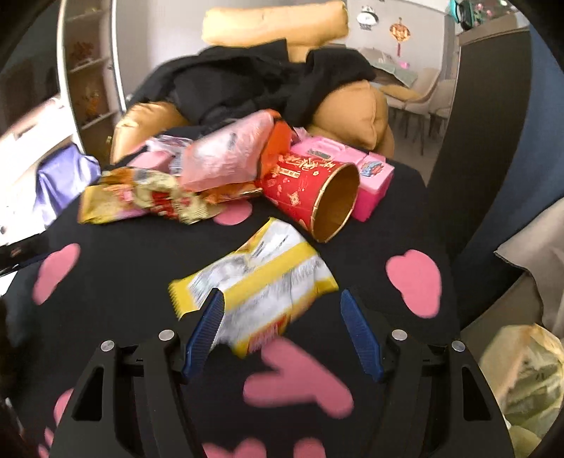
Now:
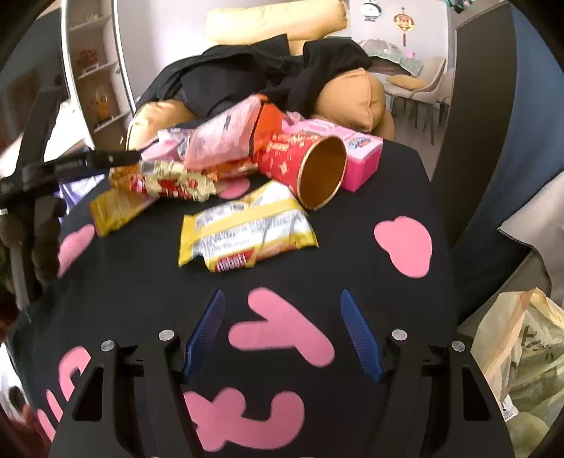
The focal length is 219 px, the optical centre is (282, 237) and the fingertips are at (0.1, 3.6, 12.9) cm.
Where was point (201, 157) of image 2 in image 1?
[200, 178]
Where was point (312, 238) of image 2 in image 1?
[334, 282]
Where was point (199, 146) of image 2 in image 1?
[199, 165]
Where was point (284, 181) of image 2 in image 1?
[294, 213]
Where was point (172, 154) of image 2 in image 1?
[164, 168]
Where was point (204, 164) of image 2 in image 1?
[203, 187]
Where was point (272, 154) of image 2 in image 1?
[280, 179]
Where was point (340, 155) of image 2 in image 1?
[353, 183]
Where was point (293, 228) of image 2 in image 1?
[316, 278]
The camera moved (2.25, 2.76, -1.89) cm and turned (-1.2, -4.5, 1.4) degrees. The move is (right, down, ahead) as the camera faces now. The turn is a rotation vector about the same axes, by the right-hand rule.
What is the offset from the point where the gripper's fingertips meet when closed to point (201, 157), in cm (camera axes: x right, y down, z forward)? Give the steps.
Same point in image 1: (200, 178)
Lens distortion: too large to triangulate
Depth by eye ≈ 20.5 cm
Right of the camera ≈ -8.4 cm
Down from the camera ≈ -8.3 cm
From the fingertips = (right, down, depth) - fingertips = (-8.4, -8.3, 20.5) - (0.1, 3.6, 12.9) = (-8.5, -11.9, 7.6) cm
Would the fingertips close on that exact spot? no
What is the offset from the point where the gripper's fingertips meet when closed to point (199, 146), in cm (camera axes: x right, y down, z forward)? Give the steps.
Same point in image 1: (199, 165)
Lens distortion: too large to triangulate
Depth by eye ≈ 20.0 cm
Right of the camera ≈ -8.5 cm
Down from the camera ≈ -9.4 cm
From the fingertips = (right, down, depth) - fingertips = (-8.5, -9.4, 20.0) - (0.1, 3.6, 12.9) = (-8.6, -13.0, 7.1) cm
Would the fingertips close on that exact spot? no
